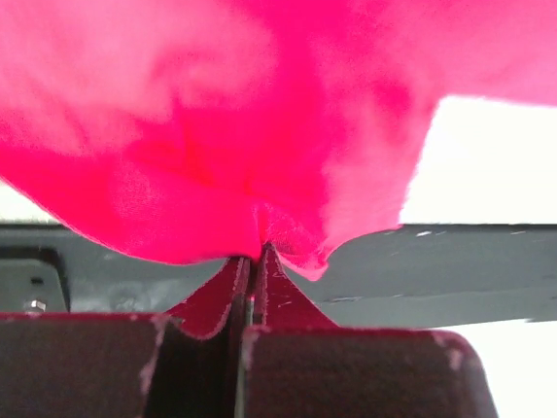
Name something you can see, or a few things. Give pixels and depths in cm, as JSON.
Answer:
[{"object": "pink cloth", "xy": [207, 145], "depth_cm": 16.5}]

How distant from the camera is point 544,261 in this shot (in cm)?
30.2

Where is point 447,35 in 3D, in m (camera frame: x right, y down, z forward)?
(0.071, -0.073, 0.159)

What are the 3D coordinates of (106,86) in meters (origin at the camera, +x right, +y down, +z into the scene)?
(-0.065, -0.047, 0.142)

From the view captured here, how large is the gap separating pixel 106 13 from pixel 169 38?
0.022 metres

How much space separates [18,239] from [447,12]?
0.219 m

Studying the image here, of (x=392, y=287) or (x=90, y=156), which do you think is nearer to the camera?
(x=90, y=156)

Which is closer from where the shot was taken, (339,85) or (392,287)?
(339,85)

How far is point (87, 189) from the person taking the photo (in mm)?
166

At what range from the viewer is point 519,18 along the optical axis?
160 millimetres

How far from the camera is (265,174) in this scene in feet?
0.591

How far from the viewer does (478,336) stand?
1.229 feet

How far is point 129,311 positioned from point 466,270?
0.238 m

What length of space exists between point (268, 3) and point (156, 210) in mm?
100

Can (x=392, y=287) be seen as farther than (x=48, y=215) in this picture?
Yes

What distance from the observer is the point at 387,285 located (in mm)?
273

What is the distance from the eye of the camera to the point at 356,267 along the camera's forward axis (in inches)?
9.95

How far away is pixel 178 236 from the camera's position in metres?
0.183
